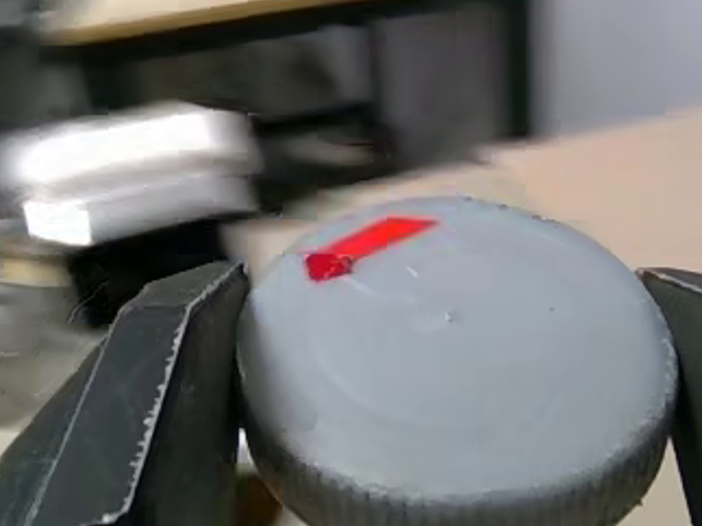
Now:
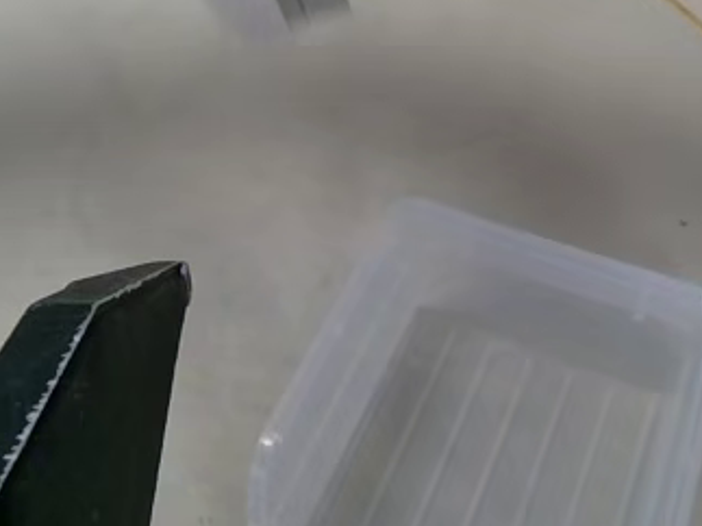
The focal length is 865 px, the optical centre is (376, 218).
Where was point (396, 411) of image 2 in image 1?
out of view
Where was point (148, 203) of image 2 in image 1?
out of view
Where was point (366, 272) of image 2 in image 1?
out of view
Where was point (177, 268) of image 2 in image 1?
on the gripper
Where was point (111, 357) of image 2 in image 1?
on the gripper
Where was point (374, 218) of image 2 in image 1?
out of view
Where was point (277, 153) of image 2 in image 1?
out of view
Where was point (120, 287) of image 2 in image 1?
on the gripper
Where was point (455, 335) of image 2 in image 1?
out of view
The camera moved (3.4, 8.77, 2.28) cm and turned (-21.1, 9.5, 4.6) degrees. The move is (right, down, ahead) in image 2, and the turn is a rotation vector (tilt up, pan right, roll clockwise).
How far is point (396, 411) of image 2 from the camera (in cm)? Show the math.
In image 1: out of view, so can't triangulate
Depth ≈ 26.5 cm
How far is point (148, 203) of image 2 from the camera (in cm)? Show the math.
In image 1: out of view, so can't triangulate
Depth ≈ 32.0 cm
